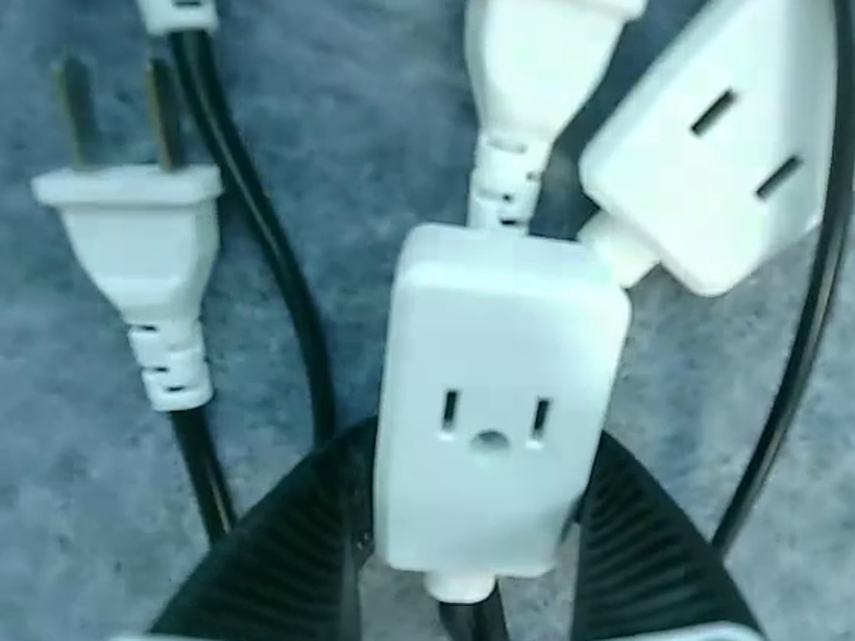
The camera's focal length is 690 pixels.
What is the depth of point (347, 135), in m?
0.107
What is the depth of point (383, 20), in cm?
10.3
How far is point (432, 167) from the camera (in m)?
0.108
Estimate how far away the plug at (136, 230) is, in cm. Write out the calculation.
Physical size ≈ 2.4 cm
Edges: (78, 259), (220, 191)
Size in pixels = √((220 - 78)² + (259 - 191)²) = 157 px
Distance from the camera = focal length × physical size / size in pixels = 690 × 2.4 / 157 = 10.5 cm
